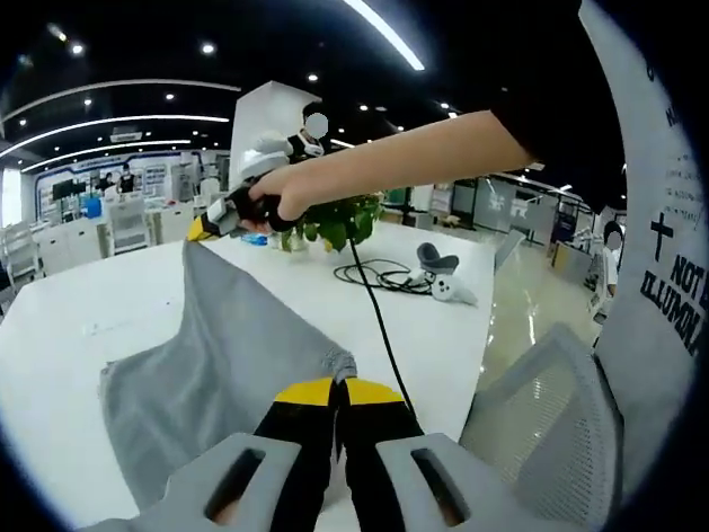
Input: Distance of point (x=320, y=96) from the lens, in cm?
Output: The depth is 345.0 cm.
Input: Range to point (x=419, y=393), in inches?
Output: Around 12.1 in.
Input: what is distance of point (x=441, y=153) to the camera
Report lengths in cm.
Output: It's about 19.8 cm away.
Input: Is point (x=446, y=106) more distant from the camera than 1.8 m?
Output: yes
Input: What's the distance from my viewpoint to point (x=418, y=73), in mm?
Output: Estimated at 2565 mm.
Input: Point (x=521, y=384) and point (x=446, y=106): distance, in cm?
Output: Roughly 461.1 cm in a straight line.
